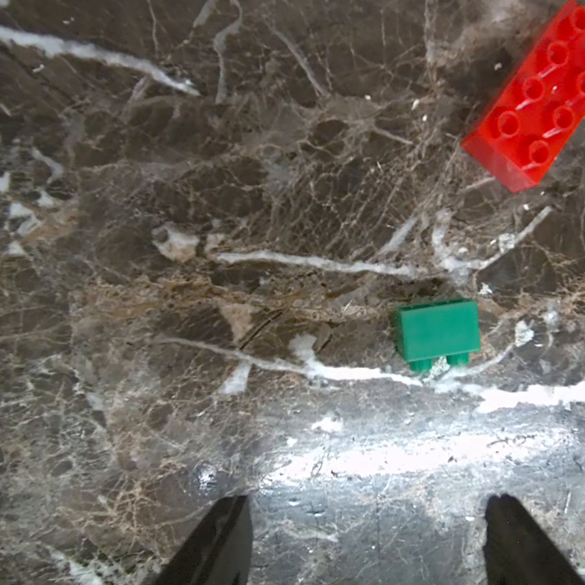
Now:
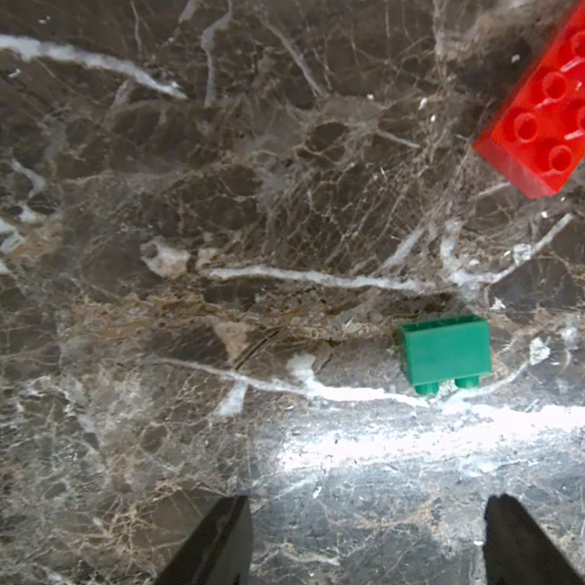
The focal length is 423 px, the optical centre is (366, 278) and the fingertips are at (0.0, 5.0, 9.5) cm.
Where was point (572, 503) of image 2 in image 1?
[556, 479]
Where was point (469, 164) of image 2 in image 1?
[458, 160]
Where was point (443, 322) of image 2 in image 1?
[435, 304]
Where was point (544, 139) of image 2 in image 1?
[525, 135]
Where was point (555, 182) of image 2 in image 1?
[535, 174]
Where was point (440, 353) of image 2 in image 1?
[432, 332]
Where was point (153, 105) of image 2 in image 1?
[167, 100]
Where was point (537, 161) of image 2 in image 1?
[519, 154]
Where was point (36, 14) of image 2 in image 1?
[60, 15]
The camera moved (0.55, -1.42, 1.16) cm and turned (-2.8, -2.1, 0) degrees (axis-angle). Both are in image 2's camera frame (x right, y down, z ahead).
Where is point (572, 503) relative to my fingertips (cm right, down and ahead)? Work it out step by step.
In image 1: (556, 479)
Lens distortion: small
Without the rotation = (556, 479) rotated by (2.8, 2.1, 0) degrees = (571, 457)
Disparity in y = 457 − 503 = -46 px
Pixels from centre = 457 − 278 = 179 px
Depth = (focal length × move down − pixels from centre × move ahead) / disparity = (423 × (-1.42) − 179 × 1.16) / (-46) = (-600.66 − 207.64) / (-46) = -808.3 / (-46) = 17.6 cm
Right of the camera ≈ 8.6 cm
Down from the camera ≈ 8.8 cm
From the fingertips = (right, down, depth) − fingertips = (8.6, 8.8, 17.6) − (0.0, 5.0, 9.5) = (8.6, 3.8, 8.1) cm
Is that point where the fingertips would close? no
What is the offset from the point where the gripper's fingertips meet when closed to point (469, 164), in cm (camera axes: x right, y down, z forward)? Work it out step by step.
In image 1: (458, 160)
Lens distortion: small
Without the rotation = (458, 160) rotated by (2.8, 2.1, 0) degrees = (476, 136)
Disparity in y = 136 − 164 = -28 px
Pixels from centre = 136 − 278 = -142 px
Depth = (focal length × move down − pixels from centre × move ahead) / disparity = (423 × (-1.42) − (-142) × 1.16) / (-28) = (-600.66 − (-164.72)) / (-28) = -435.94 / (-28) = 15.6 cm
Right of the camera ≈ 3.8 cm
Down from the camera ≈ -3.9 cm
From the fingertips = (right, down, depth) − fingertips = (3.8, -3.9, 15.6) − (0.0, 5.0, 9.5) = (3.8, -8.9, 6.1) cm
Is that point where the fingertips would close? no
